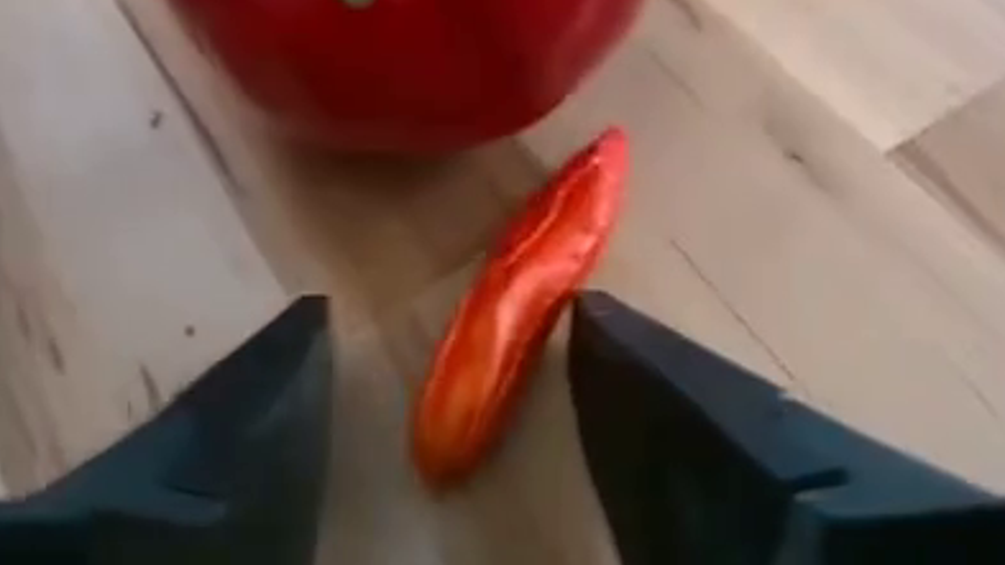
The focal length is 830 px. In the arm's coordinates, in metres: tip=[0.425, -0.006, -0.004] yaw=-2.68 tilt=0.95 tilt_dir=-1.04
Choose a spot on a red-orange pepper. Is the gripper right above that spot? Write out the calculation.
Red-orange pepper: pixel (553, 241)
Spot straight below the gripper: (468, 331)
Offset right in the image: about 0.012 m
Offset up in the image: about 0.011 m
Image right, in the arm's axes = (cos(yaw), sin(yaw)) = (cos(-2.68), sin(-2.68)) = (-0.895, -0.445)
Image up, in the arm's axes = (-sin(yaw), cos(yaw)) = (0.445, -0.895)
Move = offset right * image right + offset up * image up = 0.012 * (-0.895, -0.445) + 0.011 * (0.445, -0.895) = (-0.006, -0.015) m
Goal = tip + move = (0.425, -0.006) + (-0.006, -0.015) = (0.419, -0.021) m
Length of the move = sqrt((-0.006)^2 + (-0.015)^2) = 0.016 m
Lined up (within 0.02 m)? 0.016 < 0.02, so yes
